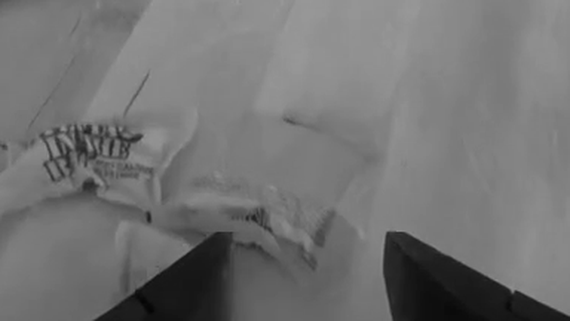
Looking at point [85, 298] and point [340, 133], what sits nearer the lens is point [85, 298].
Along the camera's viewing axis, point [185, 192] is 124 mm out.
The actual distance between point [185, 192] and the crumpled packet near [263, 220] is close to 21 mm.
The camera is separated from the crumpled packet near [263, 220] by 120 mm.
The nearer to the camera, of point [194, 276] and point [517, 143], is point [194, 276].
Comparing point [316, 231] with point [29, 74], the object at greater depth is point [29, 74].
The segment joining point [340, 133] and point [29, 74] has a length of 96 mm.
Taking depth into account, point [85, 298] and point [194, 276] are 52 mm apart.
